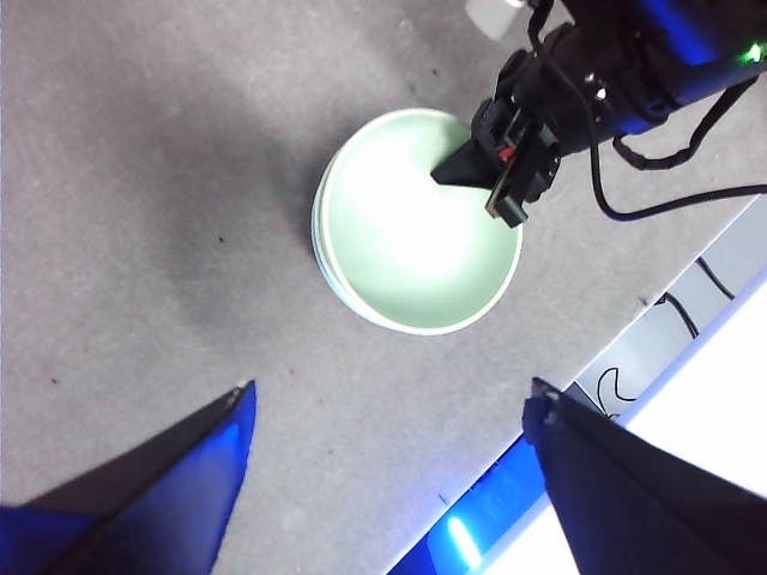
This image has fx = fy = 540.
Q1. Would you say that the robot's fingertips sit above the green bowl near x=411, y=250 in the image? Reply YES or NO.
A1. NO

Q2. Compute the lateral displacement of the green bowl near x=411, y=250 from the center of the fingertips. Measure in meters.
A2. right: 0.014 m

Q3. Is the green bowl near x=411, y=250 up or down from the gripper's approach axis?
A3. down

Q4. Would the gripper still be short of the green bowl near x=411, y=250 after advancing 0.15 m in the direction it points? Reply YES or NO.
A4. YES

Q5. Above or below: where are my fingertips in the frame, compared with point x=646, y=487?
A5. above

